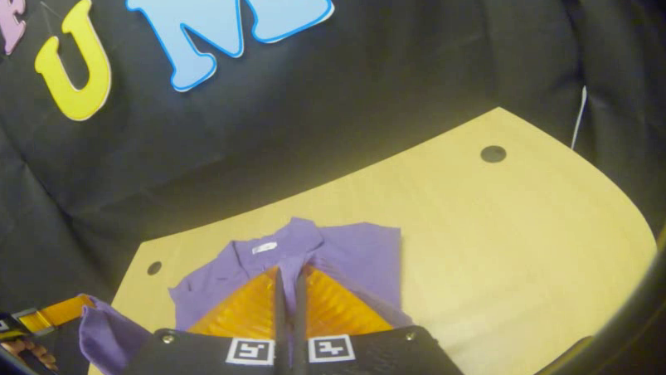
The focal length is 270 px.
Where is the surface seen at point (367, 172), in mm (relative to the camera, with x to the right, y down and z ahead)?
(73, -33, 562)

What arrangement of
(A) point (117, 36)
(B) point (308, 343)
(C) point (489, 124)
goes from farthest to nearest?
(C) point (489, 124)
(A) point (117, 36)
(B) point (308, 343)

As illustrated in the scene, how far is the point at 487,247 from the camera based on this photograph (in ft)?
1.076

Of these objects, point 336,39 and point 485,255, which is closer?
point 485,255

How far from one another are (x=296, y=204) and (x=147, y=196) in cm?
39.1

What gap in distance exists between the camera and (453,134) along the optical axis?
543 millimetres

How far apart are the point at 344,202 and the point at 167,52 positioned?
47.3 cm

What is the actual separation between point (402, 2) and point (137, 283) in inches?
36.70

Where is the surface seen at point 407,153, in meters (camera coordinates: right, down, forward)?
(0.164, -0.080, 0.560)

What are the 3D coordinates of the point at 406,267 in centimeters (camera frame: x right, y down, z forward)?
(10.9, 13.2, 36.0)

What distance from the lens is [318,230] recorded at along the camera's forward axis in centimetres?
46.0

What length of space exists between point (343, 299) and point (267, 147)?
0.450 meters

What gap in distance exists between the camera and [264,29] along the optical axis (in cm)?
36.1

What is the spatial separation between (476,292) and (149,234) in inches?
31.63

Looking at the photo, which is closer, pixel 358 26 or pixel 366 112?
pixel 358 26

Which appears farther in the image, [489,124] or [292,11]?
[489,124]

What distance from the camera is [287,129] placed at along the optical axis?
494mm

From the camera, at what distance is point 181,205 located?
23.18 inches

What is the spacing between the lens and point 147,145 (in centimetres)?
47.7

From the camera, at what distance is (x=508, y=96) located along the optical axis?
0.503m

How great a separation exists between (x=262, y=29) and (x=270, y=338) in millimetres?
465

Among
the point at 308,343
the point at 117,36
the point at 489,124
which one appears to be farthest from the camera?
the point at 489,124

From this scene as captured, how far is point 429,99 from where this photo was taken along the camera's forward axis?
50.1 cm
